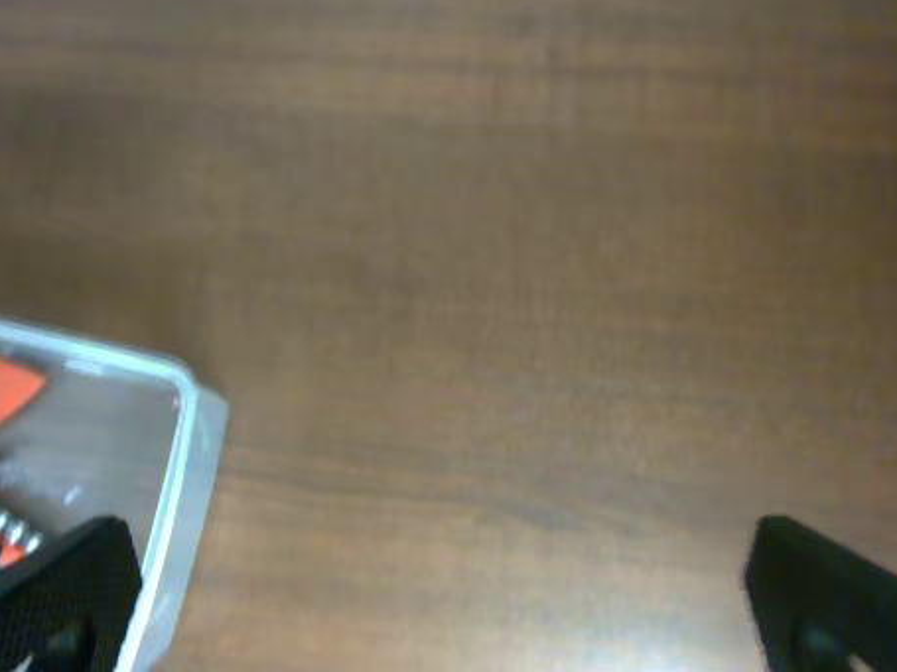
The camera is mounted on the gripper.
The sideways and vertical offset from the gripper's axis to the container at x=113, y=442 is 21 centimeters left and 18 centimeters down.
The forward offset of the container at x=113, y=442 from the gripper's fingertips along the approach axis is 27 centimeters.
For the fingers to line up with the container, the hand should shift 21 centimeters left.
